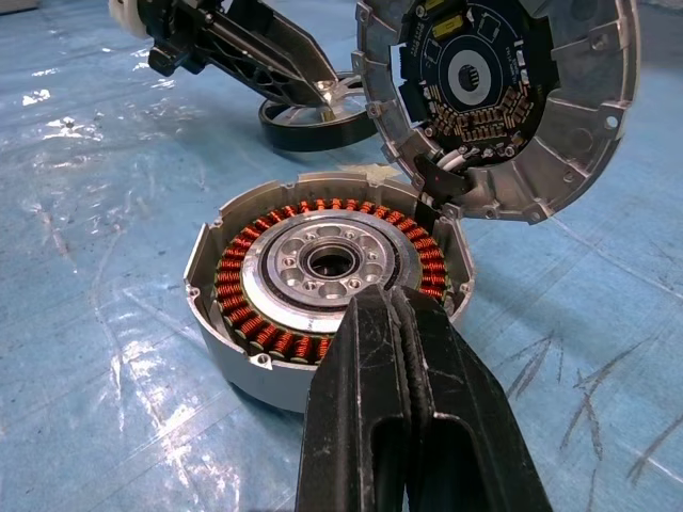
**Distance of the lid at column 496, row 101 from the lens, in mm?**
120 mm

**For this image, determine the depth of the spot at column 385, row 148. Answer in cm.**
16.1 cm

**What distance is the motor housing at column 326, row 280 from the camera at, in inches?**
5.4 in

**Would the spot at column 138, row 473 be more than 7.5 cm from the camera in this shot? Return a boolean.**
true

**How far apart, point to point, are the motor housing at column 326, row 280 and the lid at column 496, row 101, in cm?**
7.3 cm

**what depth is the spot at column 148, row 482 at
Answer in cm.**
11.7 cm

